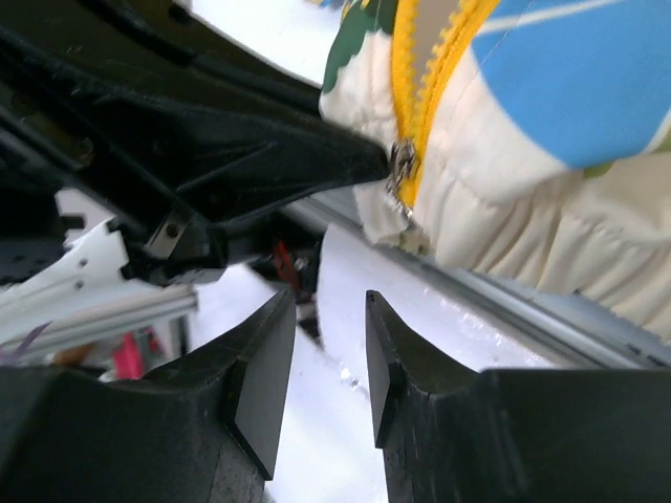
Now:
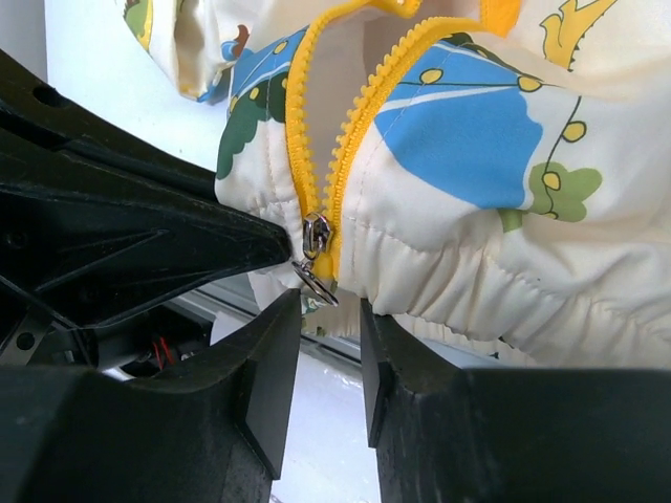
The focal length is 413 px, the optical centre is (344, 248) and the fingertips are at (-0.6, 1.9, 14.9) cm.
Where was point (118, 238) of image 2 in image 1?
[237, 148]
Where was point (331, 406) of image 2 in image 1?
[429, 322]
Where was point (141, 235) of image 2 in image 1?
[255, 146]
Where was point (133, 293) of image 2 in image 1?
[252, 199]
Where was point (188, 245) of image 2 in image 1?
[295, 158]
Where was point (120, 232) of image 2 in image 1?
[238, 142]
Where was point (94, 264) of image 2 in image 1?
[219, 171]
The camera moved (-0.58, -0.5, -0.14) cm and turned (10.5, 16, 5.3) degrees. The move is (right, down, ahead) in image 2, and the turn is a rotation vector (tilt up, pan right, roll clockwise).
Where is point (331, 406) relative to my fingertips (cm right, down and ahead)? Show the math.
In image 1: (429, 322)
Lens distortion: small
Corrected for the turn = (429, 322) rotated by (-10.5, -16, -5.3) degrees = (324, 398)
Parallax in y = 398 - 406 = -8 px, too small to triangulate
Depth by eye ≈ 29.7 cm
Right of the camera = (x - centre x) * depth / focal length = (331 - 344) * 29.7 / 413 = -0.9 cm
Down from the camera = (y - centre y) * depth / focal length = (406 - 248) * 29.7 / 413 = 11.4 cm
From the fingertips = (right, down, depth) - fingertips = (-0.9, 11.4, 29.7) - (-0.6, 1.9, 14.9) = (-0.3, 9.5, 14.8) cm
Would the fingertips close on that exact spot? no
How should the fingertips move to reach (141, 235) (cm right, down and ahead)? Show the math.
In image 1: (255, 146)
Lens distortion: small
Corrected for the turn = (255, 146) rotated by (-10.5, -16, -5.3) degrees = (121, 232)
Parallax in x = 121 - 141 = -20 px
Pixels from centre = 121 - 344 = -223 px
Depth = (focal length * move right - pixels from centre * move ahead) / parallax = (413 * (-0.58) - (-223) * (-0.14)) / (-20) = (-239.54 - 31.22) / (-20) = -270.76 / (-20) = 13.5 cm
Right of the camera = (x - centre x) * depth / focal length = (141 - 344) * 13.5 / 413 = -6.6 cm
Down from the camera = (y - centre y) * depth / focal length = (235 - 248) * 13.5 / 413 = -0.4 cm
From the fingertips = (right, down, depth) - fingertips = (-6.6, -0.4, 13.5) - (-0.6, 1.9, 14.9) = (-6.0, -2.3, -1.4) cm
Would the fingertips close on that exact spot? no
